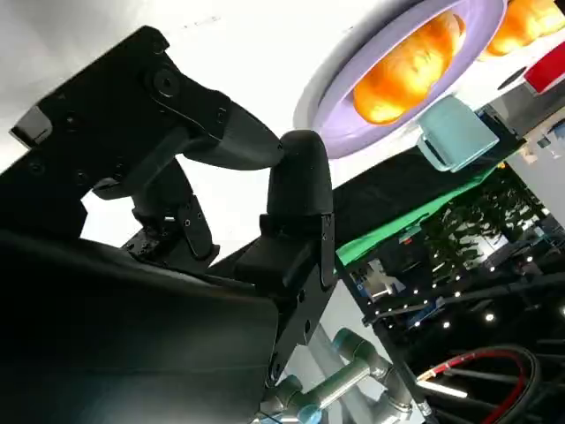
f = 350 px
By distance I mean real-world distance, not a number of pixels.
Compute the norm of the vector from the point at (333, 63) to the point at (537, 48).
0.511 metres
How far does the camera sit from the point at (477, 24)?
0.305 metres
How far is the point at (333, 63) from where the picture was taken?
0.254 metres
What distance is the point at (537, 48) from the camera at?
0.559 metres
What's the range from the camera to the point at (311, 370)?
1.555 metres
